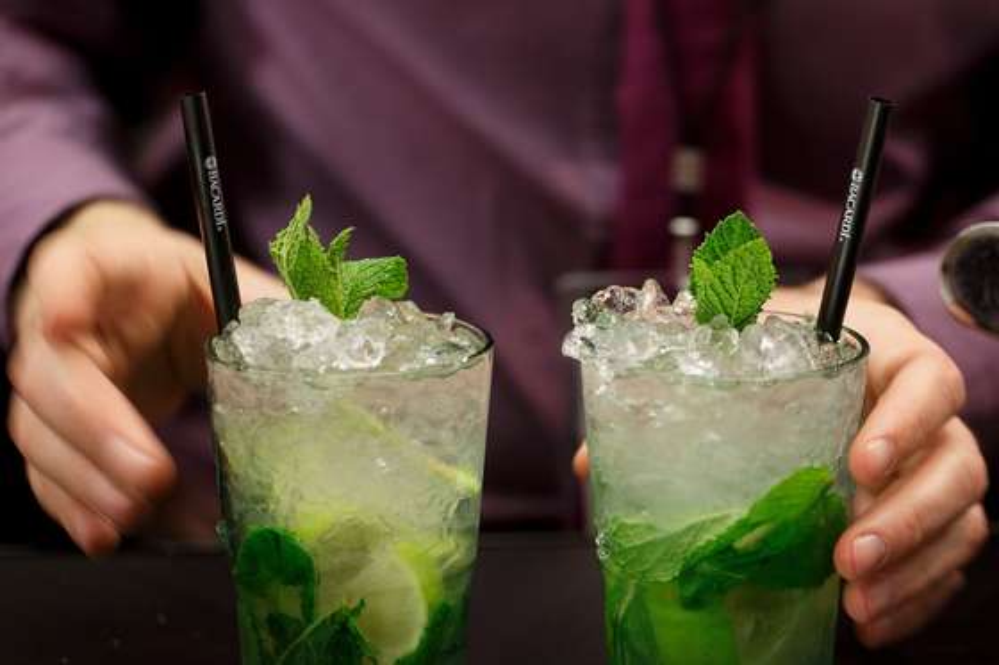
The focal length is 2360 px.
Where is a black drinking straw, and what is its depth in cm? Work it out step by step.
Position in the image: (853, 218)
Edge pixels: (826, 337), (882, 98)
Apparent size = √((882 - 826)² + (337 - 98)²) = 245 px
Real size ≈ 7.4 cm
Distance = focal length × real size / apparent size = 2360 × 7.4 / 245 = 71.3 cm
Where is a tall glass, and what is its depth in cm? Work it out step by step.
Position in the image: (352, 507)
Edge pixels: (345, 660), (359, 371)
Apparent size = √((359 - 345)² + (660 - 371)²) = 289 px
Real size ≈ 8.6 cm
Distance = focal length × real size / apparent size = 2360 × 8.6 / 289 = 70.2 cm
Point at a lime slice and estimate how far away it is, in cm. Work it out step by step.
Position in the image: (388, 598)
Edge pixels: (321, 612), (437, 567)
Apparent size = √((437 - 321)² + (612 - 567)²) = 124 px
Real size ≈ 3.7 cm
Distance = focal length × real size / apparent size = 2360 × 3.7 / 124 = 70.4 cm
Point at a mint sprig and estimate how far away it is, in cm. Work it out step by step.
Position in the image: (741, 542)
Edge pixels: (610, 566), (846, 521)
Apparent size = √((846 - 610)² + (566 - 521)²) = 240 px
Real size ≈ 7.1 cm
Distance = focal length × real size / apparent size = 2360 × 7.1 / 240 = 69.8 cm
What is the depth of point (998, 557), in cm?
82.6
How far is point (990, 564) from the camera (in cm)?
82.0
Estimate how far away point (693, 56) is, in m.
0.961
